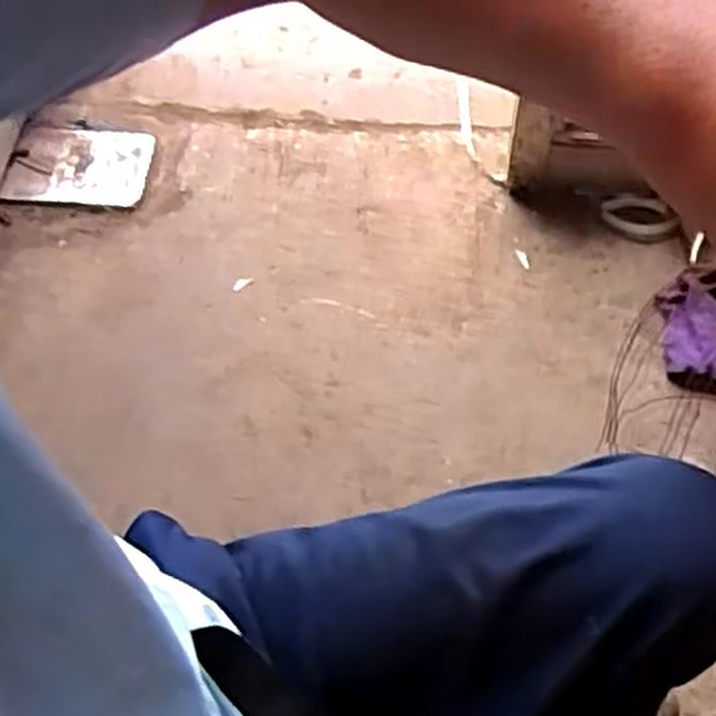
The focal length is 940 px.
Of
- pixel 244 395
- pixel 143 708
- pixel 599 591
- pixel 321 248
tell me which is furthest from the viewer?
pixel 321 248

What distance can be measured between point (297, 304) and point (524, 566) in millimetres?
711

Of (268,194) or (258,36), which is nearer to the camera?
(268,194)

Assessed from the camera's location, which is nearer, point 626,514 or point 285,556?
point 626,514

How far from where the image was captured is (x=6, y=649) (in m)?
0.321

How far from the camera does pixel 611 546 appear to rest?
0.498 metres

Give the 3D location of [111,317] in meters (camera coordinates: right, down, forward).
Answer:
(-0.303, -0.050, 1.167)

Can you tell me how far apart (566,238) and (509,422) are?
295mm

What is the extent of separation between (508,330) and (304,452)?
29.1 cm

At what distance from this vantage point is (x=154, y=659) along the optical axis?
0.357m

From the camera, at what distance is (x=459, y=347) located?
1.132 m

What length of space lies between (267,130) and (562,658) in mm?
989

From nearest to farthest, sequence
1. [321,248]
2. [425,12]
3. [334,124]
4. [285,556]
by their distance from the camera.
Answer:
[425,12] < [285,556] < [321,248] < [334,124]

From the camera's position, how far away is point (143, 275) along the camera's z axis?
1.201 meters

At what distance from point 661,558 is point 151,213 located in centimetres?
92.4

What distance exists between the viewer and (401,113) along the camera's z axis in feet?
4.454

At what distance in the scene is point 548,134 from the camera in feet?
3.837

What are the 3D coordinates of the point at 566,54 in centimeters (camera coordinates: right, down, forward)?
(5.4, -7.9, 24.4)

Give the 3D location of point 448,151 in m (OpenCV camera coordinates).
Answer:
(0.125, -0.284, 1.297)

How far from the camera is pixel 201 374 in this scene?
1120 mm

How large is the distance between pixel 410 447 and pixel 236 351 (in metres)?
0.245

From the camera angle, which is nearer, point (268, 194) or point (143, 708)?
point (143, 708)

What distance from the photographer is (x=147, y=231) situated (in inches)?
48.64
